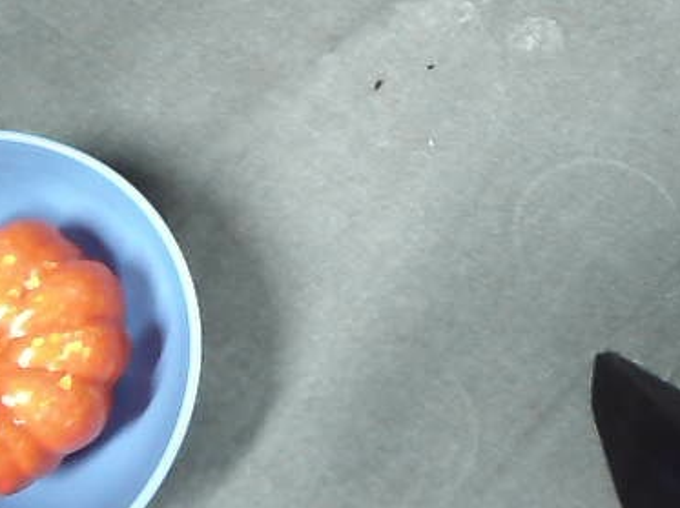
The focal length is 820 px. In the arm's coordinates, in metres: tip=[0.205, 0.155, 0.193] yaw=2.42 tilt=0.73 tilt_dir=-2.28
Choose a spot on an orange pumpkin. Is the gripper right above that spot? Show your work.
Orange pumpkin: pixel (10, 295)
Spot straight below the gripper: (296, 443)
Offset right in the image ≈ -0.083 m
Offset up in the image ≈ 0.037 m
Image right, in the arm's axes = (cos(yaw), sin(yaw)) = (cos(2.42), sin(2.42)) = (-0.751, 0.661)
Image up, in the arm's axes = (-sin(yaw), cos(yaw)) = (-0.661, -0.751)
Move = offset right · image right + offset up · image up = -0.083 · (-0.751, 0.661) + 0.037 · (-0.661, -0.751) = (0.038, -0.083) m
Target = tip + move = (0.205, 0.155) + (0.038, -0.083) = (0.243, 0.072) m
Distance to move = √(0.038² + (-0.083)²) = 0.091 m
Lined up (within 0.02 m)? 0.091 ≥ 0.02, so no
